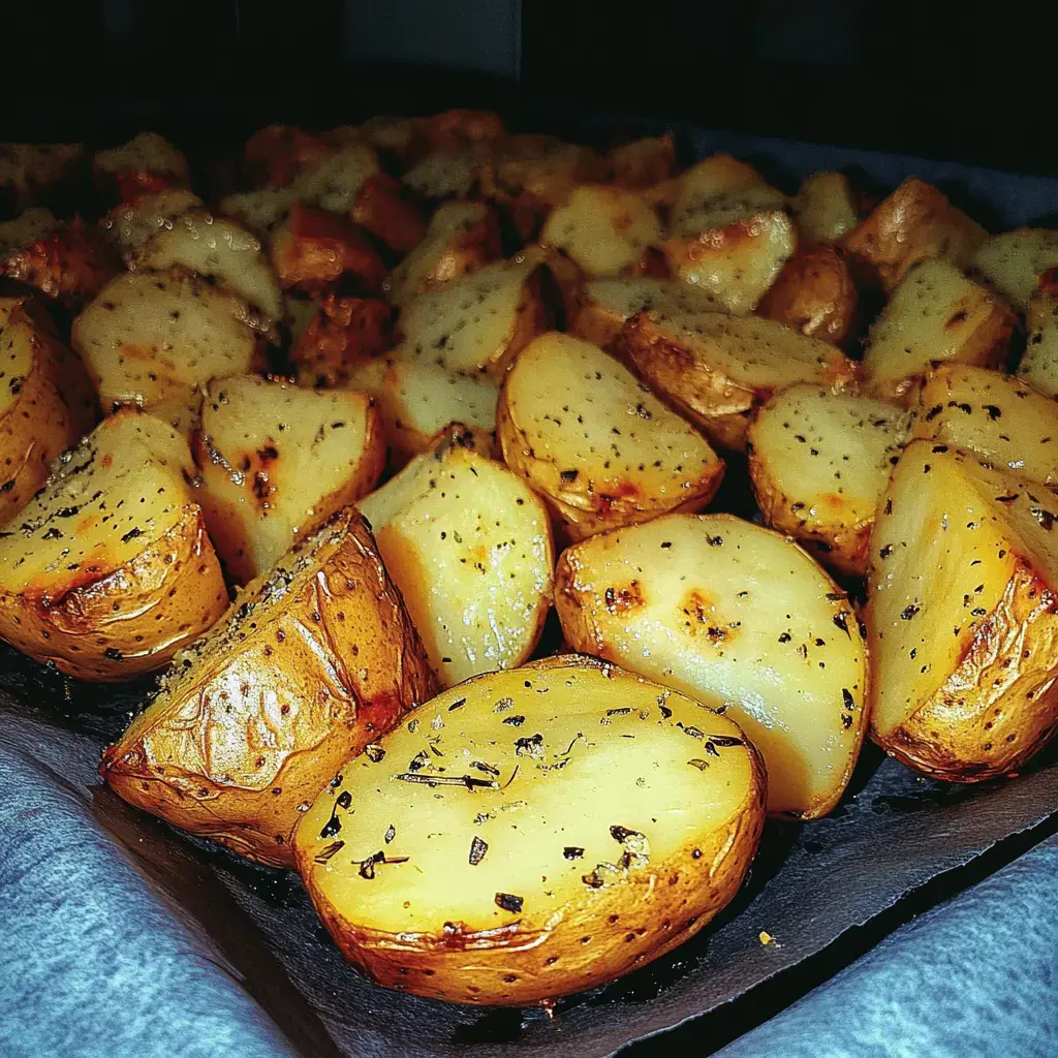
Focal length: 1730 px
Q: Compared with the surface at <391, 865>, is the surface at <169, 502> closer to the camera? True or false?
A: false
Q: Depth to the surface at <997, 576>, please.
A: approx. 24 centimeters
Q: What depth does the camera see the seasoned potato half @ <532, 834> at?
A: approx. 21 centimeters
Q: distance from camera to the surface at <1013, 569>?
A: approx. 23 centimeters
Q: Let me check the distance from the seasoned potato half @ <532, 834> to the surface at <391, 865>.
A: approx. 2 centimeters
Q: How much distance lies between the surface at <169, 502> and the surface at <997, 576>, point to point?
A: approx. 12 centimeters
